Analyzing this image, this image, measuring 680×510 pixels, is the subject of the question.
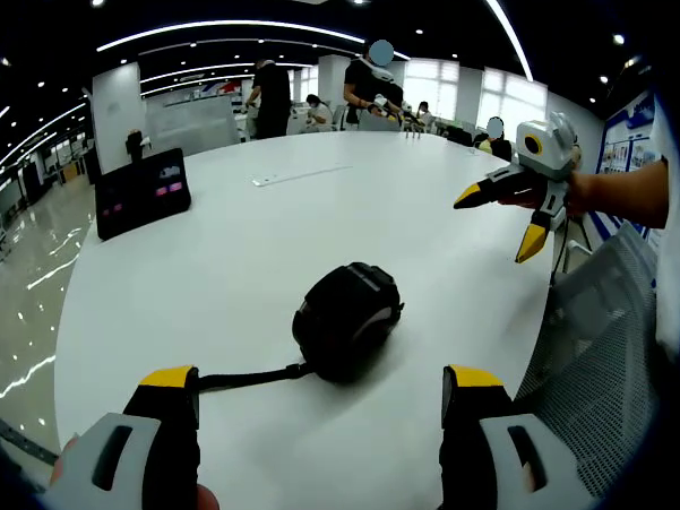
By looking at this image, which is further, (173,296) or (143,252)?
(143,252)

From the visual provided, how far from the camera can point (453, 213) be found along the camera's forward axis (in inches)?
18.92

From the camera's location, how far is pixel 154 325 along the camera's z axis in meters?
0.205

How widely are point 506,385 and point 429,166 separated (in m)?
0.775

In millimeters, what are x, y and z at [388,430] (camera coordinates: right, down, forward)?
(41, 141, 153)

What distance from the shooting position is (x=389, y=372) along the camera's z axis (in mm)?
197

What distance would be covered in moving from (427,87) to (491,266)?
21.222 ft

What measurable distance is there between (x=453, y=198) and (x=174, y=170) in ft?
2.136

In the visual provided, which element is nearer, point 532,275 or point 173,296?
point 173,296

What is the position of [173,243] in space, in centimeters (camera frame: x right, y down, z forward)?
(-27.4, -2.0, 32.8)

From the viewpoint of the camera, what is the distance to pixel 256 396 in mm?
167

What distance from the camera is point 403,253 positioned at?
341 millimetres

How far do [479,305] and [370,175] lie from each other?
0.462 meters

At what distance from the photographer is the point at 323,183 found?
54.5cm

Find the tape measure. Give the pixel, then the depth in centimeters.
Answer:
(349, 317), 14.9 centimeters

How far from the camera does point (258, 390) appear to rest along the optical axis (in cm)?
17.2

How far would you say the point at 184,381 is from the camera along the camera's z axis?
7.4 centimetres

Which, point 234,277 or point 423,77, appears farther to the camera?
point 423,77
